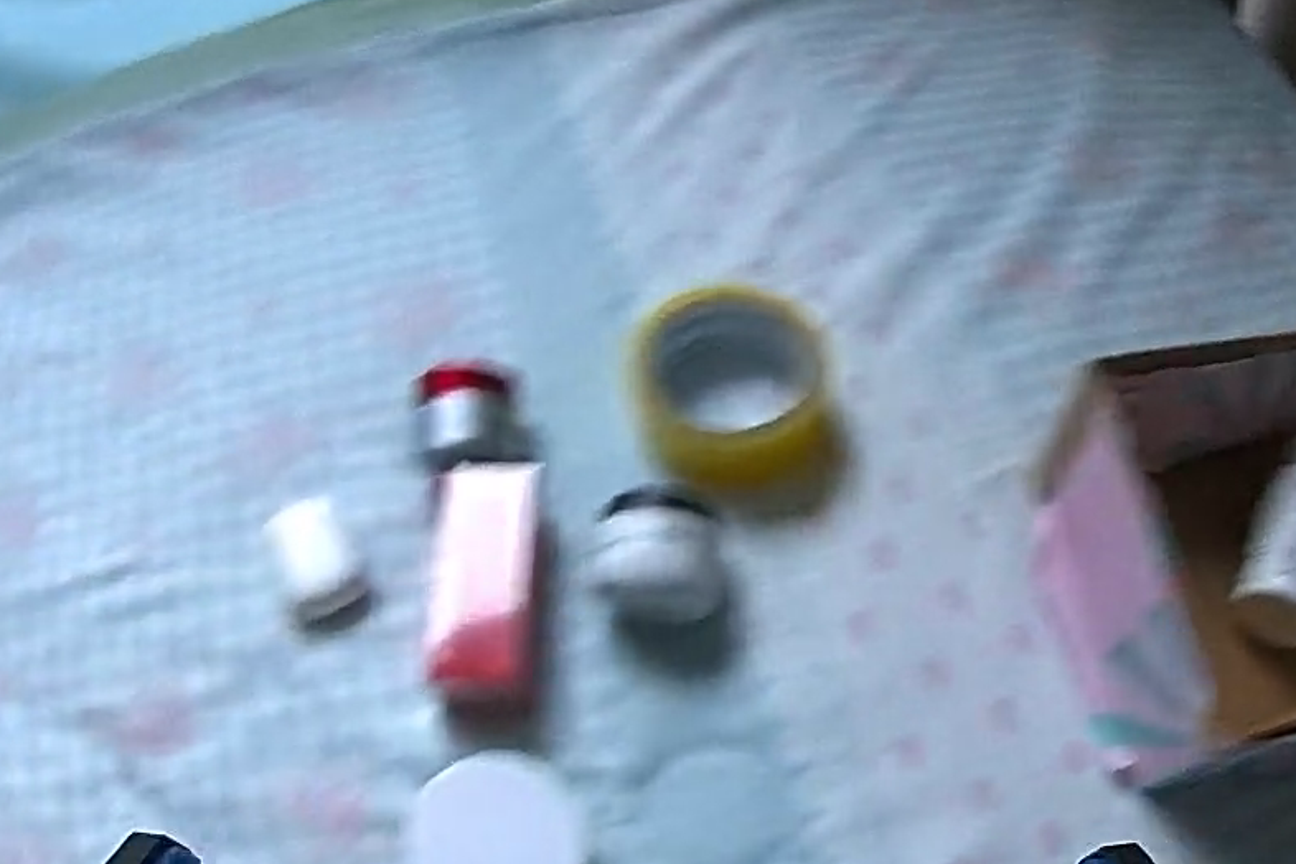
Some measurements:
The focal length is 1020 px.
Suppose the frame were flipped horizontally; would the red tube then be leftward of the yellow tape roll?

no

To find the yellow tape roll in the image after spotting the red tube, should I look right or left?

right

